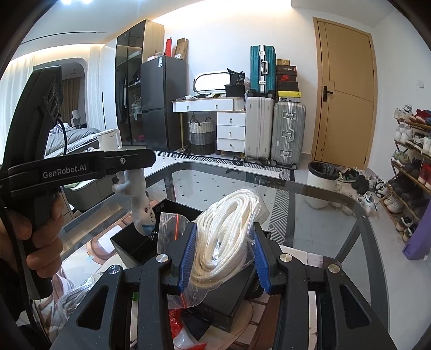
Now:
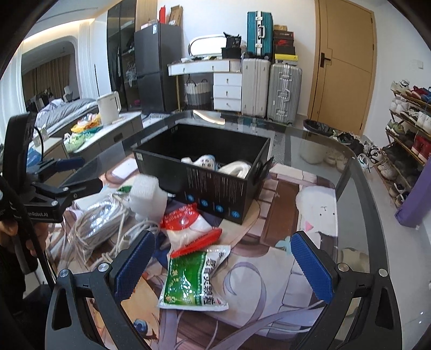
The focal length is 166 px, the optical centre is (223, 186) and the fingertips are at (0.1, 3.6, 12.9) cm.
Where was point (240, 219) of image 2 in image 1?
[228, 330]
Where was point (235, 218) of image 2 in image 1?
[223, 329]
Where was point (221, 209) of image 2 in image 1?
[207, 320]
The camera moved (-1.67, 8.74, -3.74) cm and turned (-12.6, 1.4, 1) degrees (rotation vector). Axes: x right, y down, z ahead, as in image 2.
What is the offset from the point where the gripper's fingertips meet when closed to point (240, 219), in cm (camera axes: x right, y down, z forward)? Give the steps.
Same point in image 1: (228, 330)
Lens distortion: too large to triangulate
Depth ≈ 20.1 cm
Right of the camera = (x - centre x) * depth / focal length = (240 - 223) * 20.1 / 166 = 2.1 cm
Down from the camera = (y - centre y) * depth / focal length = (219 - 186) * 20.1 / 166 = 4.0 cm
Offset = (right, down, depth) - fingertips = (2.1, 4.0, 20.1) - (0.1, 3.6, 12.9) = (2.0, 0.4, 7.2) cm
Would closing now pinch that exact spot? no
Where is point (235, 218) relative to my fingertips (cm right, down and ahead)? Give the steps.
Same point in image 1: (223, 329)
Lens distortion: too large to triangulate
Depth ≈ 20.3 cm
Right of the camera = (x - centre x) * depth / focal length = (235 - 223) * 20.3 / 166 = 1.5 cm
Down from the camera = (y - centre y) * depth / focal length = (218 - 186) * 20.3 / 166 = 3.9 cm
Offset = (right, down, depth) - fingertips = (1.5, 3.9, 20.3) - (0.1, 3.6, 12.9) = (1.4, 0.3, 7.4) cm
Would closing now pinch that exact spot? no
